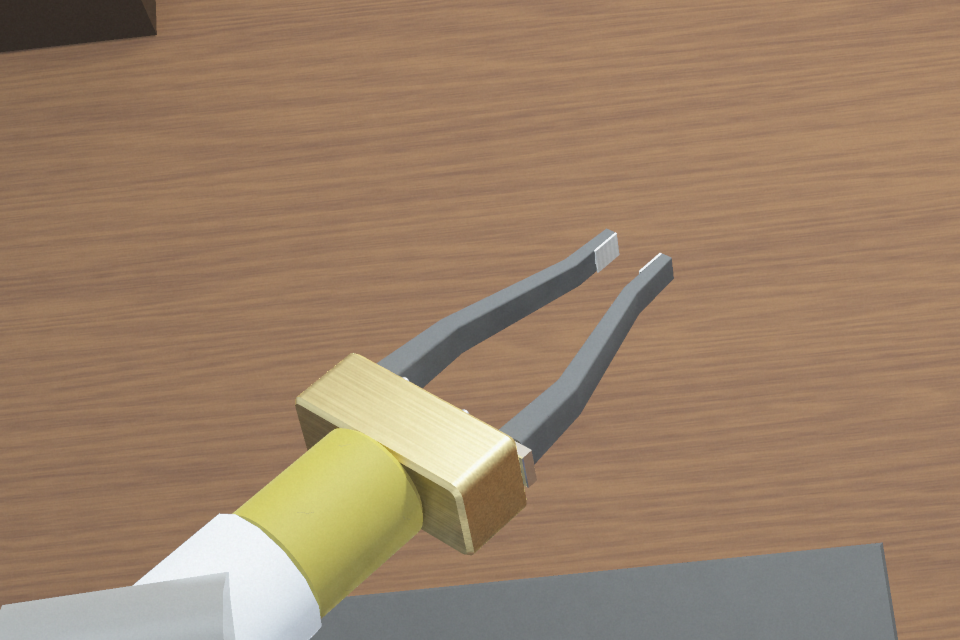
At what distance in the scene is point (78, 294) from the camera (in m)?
2.095

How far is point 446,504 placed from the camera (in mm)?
818

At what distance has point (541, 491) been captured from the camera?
1.990 m

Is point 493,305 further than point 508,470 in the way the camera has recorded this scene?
Yes

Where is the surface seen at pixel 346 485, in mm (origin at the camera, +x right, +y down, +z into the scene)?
(-52, 64, 812)

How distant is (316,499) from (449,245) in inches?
50.72

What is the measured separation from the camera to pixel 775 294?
2.044 meters

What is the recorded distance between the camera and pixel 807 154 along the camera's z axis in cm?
209.4

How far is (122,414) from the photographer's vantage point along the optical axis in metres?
2.047

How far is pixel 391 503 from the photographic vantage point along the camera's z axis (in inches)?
32.19

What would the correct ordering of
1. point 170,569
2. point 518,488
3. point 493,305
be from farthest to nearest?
point 493,305 → point 518,488 → point 170,569

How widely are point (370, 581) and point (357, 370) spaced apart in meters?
1.129

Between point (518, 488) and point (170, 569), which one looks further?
point (518, 488)

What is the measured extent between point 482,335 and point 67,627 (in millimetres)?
237

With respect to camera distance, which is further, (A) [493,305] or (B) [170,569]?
(A) [493,305]

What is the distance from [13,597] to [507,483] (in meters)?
1.262

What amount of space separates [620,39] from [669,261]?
1.270 m

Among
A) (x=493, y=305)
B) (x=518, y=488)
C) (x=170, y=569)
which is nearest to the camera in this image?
(x=170, y=569)

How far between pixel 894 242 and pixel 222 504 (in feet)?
2.307

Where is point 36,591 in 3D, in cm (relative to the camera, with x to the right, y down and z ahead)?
(-42.2, 25.8, 199.0)

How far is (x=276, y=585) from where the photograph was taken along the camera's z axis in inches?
30.90

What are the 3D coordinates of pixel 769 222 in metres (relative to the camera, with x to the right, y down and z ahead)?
(0.287, -0.097, 2.071)

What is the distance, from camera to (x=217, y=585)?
766 millimetres
